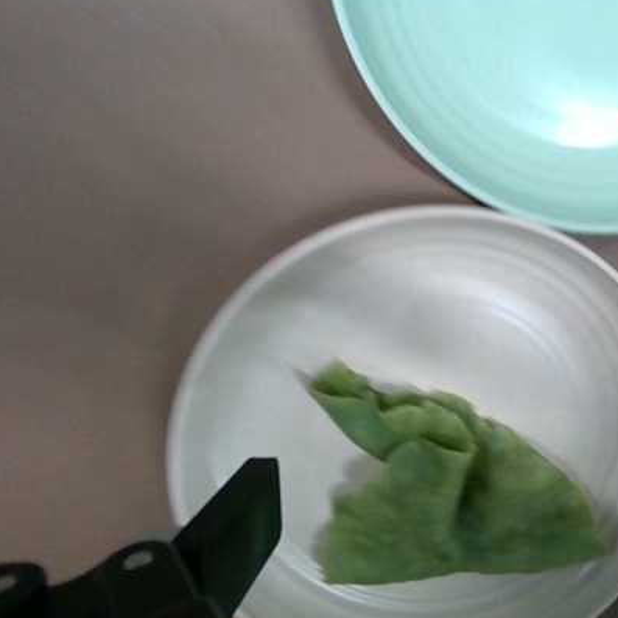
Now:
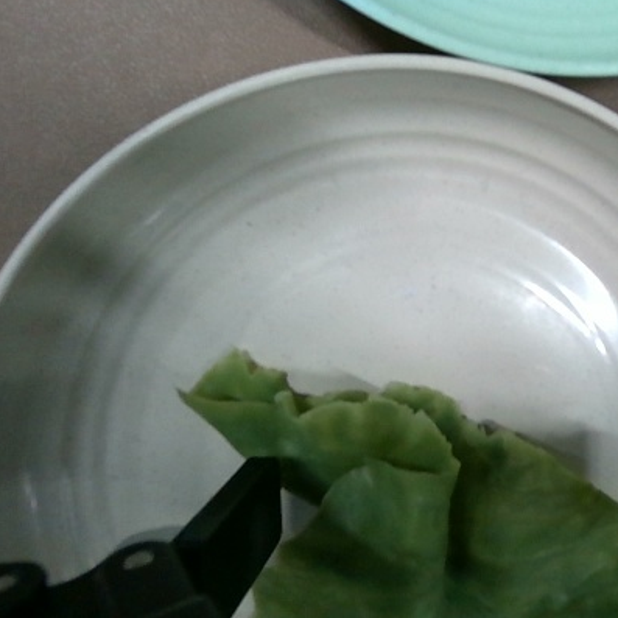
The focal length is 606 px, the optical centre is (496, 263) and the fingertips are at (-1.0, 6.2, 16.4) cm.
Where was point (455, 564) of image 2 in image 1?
[462, 502]
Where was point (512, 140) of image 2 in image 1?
[529, 254]
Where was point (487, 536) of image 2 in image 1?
[483, 488]
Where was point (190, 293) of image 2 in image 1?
[314, 322]
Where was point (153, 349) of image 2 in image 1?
[287, 354]
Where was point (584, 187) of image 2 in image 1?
[570, 284]
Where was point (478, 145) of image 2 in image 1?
[508, 253]
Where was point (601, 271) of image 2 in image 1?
[573, 332]
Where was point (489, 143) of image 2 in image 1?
[515, 253]
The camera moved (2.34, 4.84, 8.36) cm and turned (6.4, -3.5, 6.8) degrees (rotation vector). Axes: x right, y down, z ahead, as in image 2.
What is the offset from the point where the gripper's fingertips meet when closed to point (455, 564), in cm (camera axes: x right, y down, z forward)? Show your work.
In image 1: (462, 502)
Lens distortion: small
Corrected for the turn = (462, 502) rotated by (-6.4, 3.5, -6.8) degrees = (532, 584)
Disparity in x = 532 - 455 = 77 px
Pixels from centre = 532 - 496 = 36 px
Depth = (focal length × move right - pixels from centre × move ahead) / disparity = (606 × 2.34 - 36 × 8.36) / 77 = (1418.04 - 300.96) / 77 = 1117.08 / 77 = 14.5 cm
Right of the camera = (x - centre x) × depth / focal length = (455 - 496) × 14.5 / 606 = -1.0 cm
Down from the camera = (y - centre y) × depth / focal length = (564 - 263) × 14.5 / 606 = 7.2 cm
From the fingertips = (right, down, depth) - fingertips = (-1.0, 7.2, 14.5) - (-1.0, 6.2, 16.4) = (0.0, 1.0, -1.9) cm
If I closed now, would that point be between the fingertips? yes
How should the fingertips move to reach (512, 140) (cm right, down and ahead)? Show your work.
In image 1: (529, 254)
Lens distortion: small
Corrected for the turn = (529, 254) rotated by (-6.4, 3.5, -6.8) degrees = (569, 316)
Disparity in y = 316 - 140 = 176 px
Pixels from centre = 316 - 263 = 53 px
Depth = (focal length × move down - pixels from centre × move ahead) / disparity = (606 × 4.84 - 53 × 8.36) / 176 = (2933.04 - 443.08) / 176 = 2489.96 / 176 = 14.1 cm
Right of the camera = (x - centre x) × depth / focal length = (512 - 496) × 14.1 / 606 = 0.4 cm
Down from the camera = (y - centre y) × depth / focal length = (140 - 263) × 14.1 / 606 = -2.9 cm
From the fingertips = (right, down, depth) - fingertips = (0.4, -2.9, 14.1) - (-1.0, 6.2, 16.4) = (1.4, -9.1, -2.3) cm
If I closed now, would that point be between the fingertips? no
